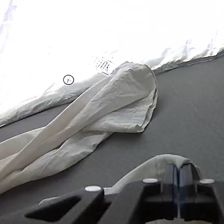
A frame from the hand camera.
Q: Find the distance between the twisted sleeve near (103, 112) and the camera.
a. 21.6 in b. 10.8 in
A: a
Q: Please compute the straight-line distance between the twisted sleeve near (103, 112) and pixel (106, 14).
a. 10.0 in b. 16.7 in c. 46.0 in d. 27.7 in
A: a
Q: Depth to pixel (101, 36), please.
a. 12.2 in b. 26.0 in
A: b
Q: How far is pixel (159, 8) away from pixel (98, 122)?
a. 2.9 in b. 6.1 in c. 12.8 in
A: c
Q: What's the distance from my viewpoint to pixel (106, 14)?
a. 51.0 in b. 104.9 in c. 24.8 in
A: c
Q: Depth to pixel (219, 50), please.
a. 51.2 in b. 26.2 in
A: b
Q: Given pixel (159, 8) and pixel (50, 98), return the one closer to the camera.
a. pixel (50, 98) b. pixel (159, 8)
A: b
